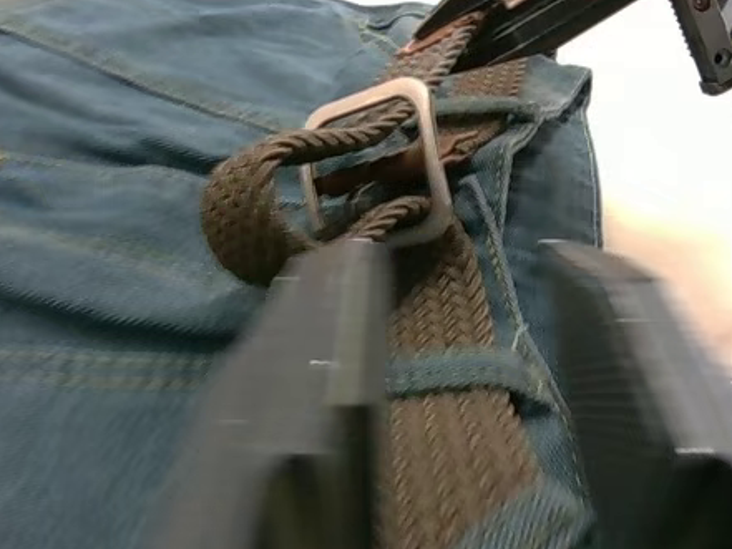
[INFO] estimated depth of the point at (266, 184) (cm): 16.3
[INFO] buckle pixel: (380, 153)
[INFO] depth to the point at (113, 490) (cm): 15.6
